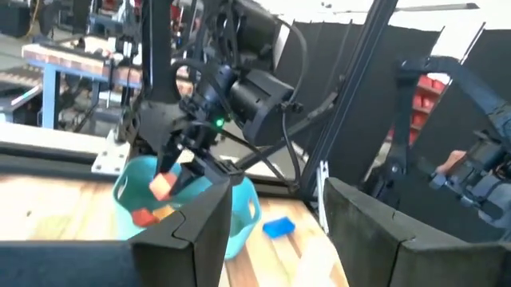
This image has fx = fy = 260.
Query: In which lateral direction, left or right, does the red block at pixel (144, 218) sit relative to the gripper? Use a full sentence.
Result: With the gripper as reference, the red block at pixel (144, 218) sits to the left.
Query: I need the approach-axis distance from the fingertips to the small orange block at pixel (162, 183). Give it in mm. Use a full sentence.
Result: In the gripper's forward direction, the gap from the tips to the small orange block at pixel (162, 183) measures 233 mm.
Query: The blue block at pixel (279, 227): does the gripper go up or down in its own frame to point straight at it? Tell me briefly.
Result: It's down.
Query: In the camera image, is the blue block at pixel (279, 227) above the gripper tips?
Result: No.
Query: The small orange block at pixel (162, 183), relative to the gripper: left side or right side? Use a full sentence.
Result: With respect to the fingers, the small orange block at pixel (162, 183) is located on the left.
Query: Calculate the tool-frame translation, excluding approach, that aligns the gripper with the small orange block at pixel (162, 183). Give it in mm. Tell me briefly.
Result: The gripper should go 147 mm left and 123 mm down.
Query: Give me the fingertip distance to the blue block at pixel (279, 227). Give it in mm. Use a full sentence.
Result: Distance from the claw tips to the blue block at pixel (279, 227) is estimated at 401 mm.
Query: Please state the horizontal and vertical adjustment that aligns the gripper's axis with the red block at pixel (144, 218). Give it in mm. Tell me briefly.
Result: Move the gripper 173 mm left and 170 mm down.
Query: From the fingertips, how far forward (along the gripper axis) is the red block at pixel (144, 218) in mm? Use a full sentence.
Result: Along the tool axis, the red block at pixel (144, 218) sits beyond the tool tip by 216 mm.
